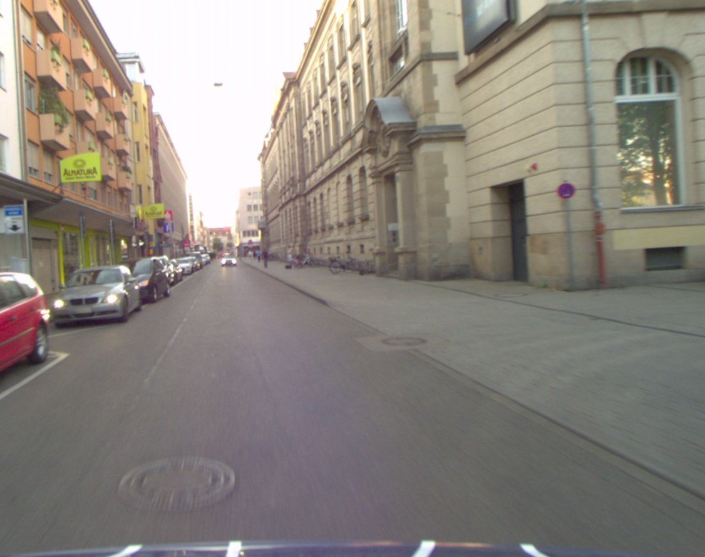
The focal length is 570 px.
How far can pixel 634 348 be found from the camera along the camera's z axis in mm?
9260

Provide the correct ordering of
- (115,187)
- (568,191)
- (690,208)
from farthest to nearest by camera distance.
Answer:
(115,187) > (690,208) > (568,191)

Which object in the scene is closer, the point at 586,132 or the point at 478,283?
the point at 586,132

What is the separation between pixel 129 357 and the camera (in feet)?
29.7

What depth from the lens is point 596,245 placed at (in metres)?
15.9

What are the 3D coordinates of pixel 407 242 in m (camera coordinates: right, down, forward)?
(1.80, -1.37, 22.07)

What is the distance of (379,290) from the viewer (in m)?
20.0

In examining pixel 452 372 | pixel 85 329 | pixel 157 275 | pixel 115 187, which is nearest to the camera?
pixel 452 372

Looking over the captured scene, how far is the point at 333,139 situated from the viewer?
40.2 meters

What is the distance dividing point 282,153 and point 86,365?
201 feet

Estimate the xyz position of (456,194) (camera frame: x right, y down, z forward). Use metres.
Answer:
(3.37, -2.97, 21.06)

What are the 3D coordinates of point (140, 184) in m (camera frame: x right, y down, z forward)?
(-18.75, -8.22, 47.15)

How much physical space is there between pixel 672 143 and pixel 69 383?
653 inches

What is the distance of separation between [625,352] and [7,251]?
19956mm

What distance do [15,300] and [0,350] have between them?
4.64ft

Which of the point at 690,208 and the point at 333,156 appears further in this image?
the point at 333,156

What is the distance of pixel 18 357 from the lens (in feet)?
23.3

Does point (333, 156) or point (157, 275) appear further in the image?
point (333, 156)

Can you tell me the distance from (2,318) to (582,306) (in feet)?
38.4

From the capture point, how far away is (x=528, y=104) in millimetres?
16897

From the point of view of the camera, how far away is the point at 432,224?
20.9 meters

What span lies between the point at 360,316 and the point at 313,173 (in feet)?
119

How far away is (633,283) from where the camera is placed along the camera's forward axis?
16.2 m
